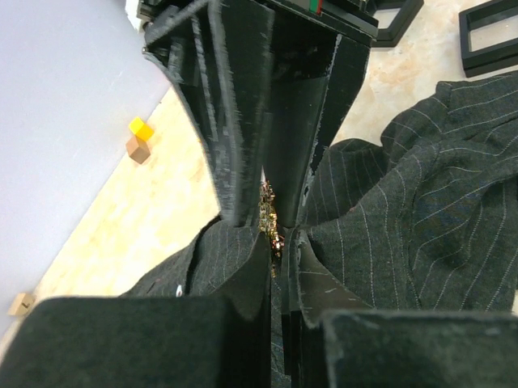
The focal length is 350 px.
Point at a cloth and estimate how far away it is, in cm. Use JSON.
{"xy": [460, 214], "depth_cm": 19.0}
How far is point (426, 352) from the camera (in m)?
0.031
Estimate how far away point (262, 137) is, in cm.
12.6
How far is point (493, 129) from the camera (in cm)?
20.5
